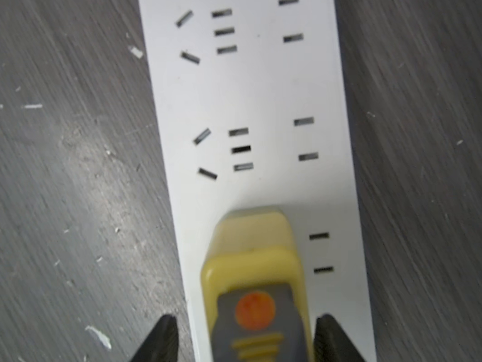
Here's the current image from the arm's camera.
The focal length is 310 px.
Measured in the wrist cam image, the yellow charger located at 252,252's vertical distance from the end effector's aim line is three centimetres up.
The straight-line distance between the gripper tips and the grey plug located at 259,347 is three centimetres.
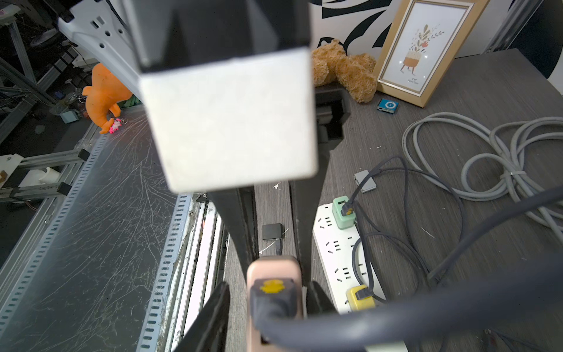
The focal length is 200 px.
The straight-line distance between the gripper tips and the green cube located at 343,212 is twenty-four centimetres.
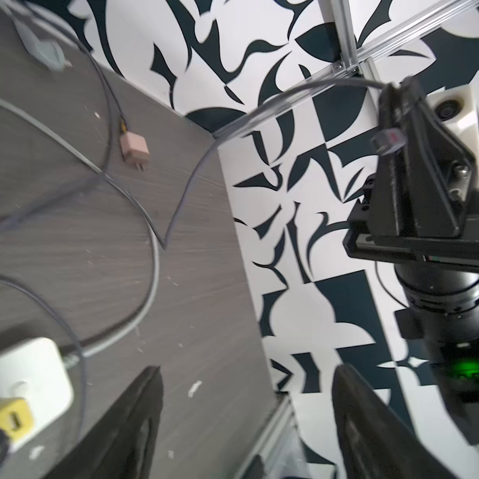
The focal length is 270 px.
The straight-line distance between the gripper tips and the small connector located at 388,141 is thirteen centimetres.
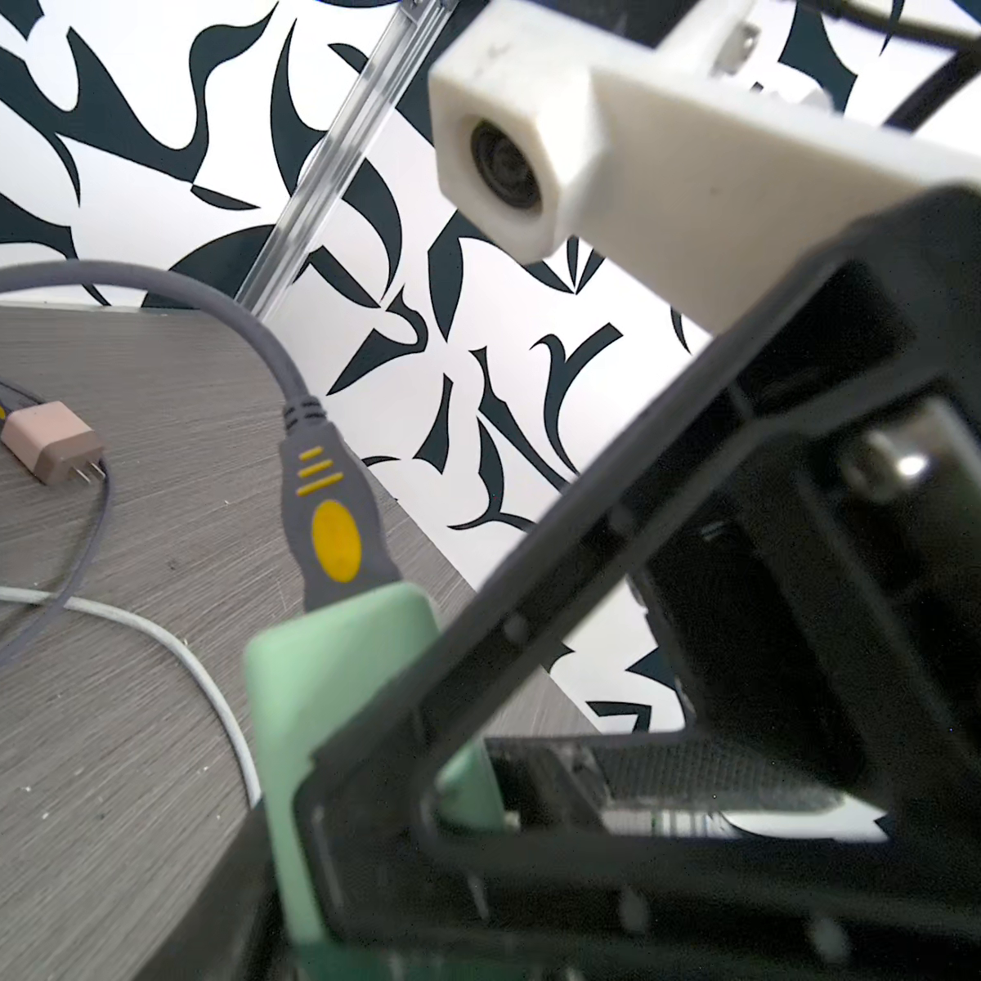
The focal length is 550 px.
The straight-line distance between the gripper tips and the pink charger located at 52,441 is thirty-six centimetres.
